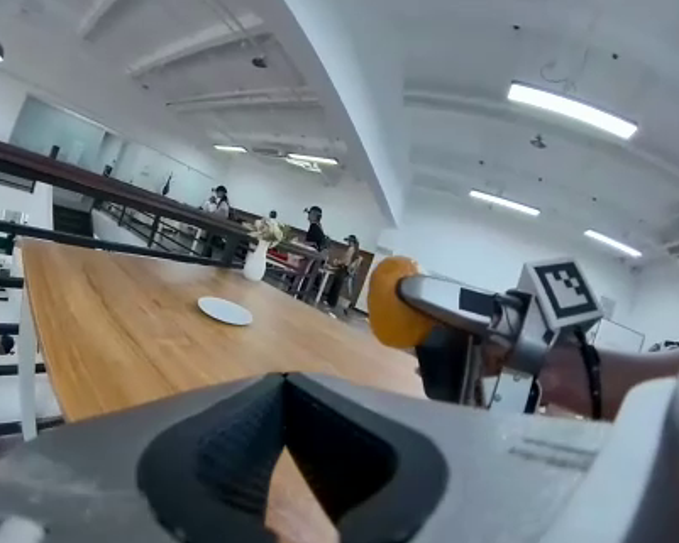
(1) Guess how far the spot at pixel (139,384) is from the lens.
Solution: 0.25 metres
(2) Give the depth of the spot at pixel (449,39) relative to the camera.
Solution: 1.99 metres
(3) What's the range from the camera to the spot at pixel (353,146)?
Solution: 2.37 metres
(4) Need depth of the spot at pixel (77,87) from the camera.
Solution: 2.56 metres
